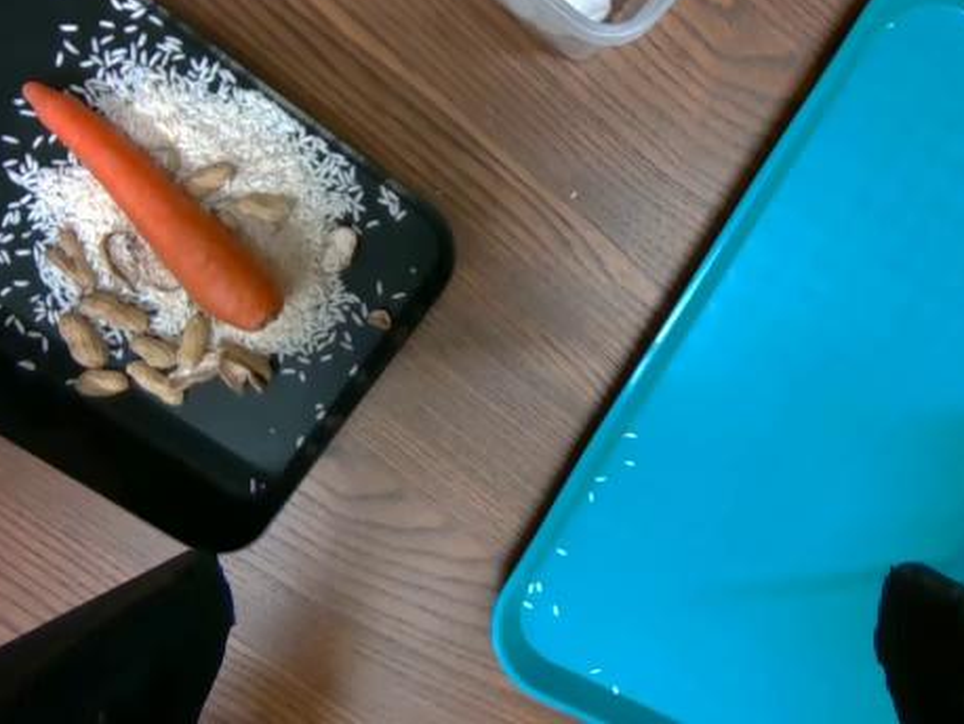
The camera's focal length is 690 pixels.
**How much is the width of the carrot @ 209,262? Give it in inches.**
0.9 in

